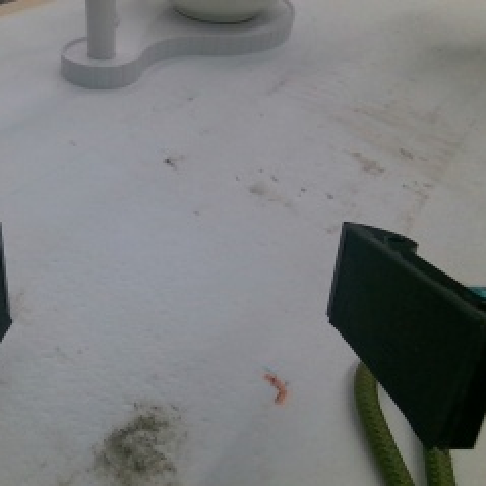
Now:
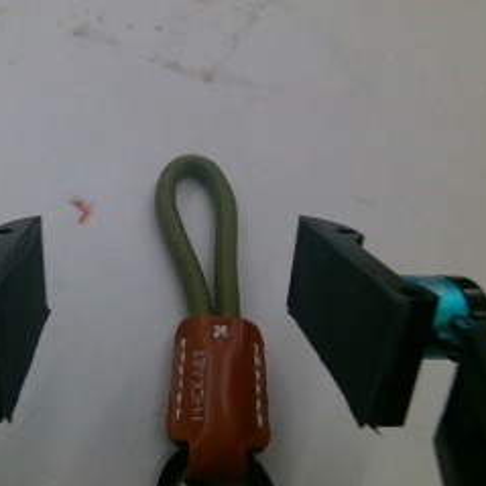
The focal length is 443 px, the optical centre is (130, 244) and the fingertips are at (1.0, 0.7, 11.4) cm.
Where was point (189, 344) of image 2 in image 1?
out of view
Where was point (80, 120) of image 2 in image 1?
[266, 286]
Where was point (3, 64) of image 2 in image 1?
[187, 213]
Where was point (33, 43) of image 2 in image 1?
[214, 195]
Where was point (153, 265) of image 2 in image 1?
[356, 468]
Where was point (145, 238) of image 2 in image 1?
[344, 433]
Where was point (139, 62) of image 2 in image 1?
[315, 230]
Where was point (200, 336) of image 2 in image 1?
out of view
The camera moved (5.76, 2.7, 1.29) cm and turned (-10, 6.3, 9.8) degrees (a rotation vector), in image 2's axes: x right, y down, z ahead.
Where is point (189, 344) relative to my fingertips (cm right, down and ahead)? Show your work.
Same point in image 1: out of view, so can't triangulate
Depth ≈ 11.9 cm
Right of the camera = (x − centre x) × depth / focal length = (189 − 130) × 11.9 / 443 = 1.6 cm
Down from the camera = (y − centre y) × depth / focal length = (344 − 244) × 11.9 / 443 = 2.7 cm
From the fingertips = (right, down, depth) − fingertips = (1.6, 2.7, 11.9) − (1.0, 0.7, 11.4) = (0.6, 2.0, 0.5) cm
Would the fingertips close on that exact spot? no
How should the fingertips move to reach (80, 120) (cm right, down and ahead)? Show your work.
Same point in image 1: (266, 286)
Lens distortion: small
Corrected for the turn = (266, 286) rotated by (10, -6.3, -9.8) degrees = (213, 190)
Disparity in x = 213 − 80 = 133 px
Pixels from centre = 213 − 130 = 83 px
Depth = (focal length × move right − pixels from centre × move ahead) / disparity = (443 × 5.76 − 83 × 1.29) / 133 = (2551.68 − 107.07) / 133 = 2444.61 / 133 = 18.4 cm
Right of the camera = (x − centre x) × depth / focal length = (80 − 130) × 18.4 / 443 = -2.1 cm
Down from the camera = (y − centre y) × depth / focal length = (120 − 244) × 18.4 / 443 = -5.2 cm
From the fingertips = (right, down, depth) − fingertips = (-2.1, -5.2, 18.4) − (1.0, 0.7, 11.4) = (-3.1, -5.9, 7.0) cm
Would the fingertips close on that exact spot? no
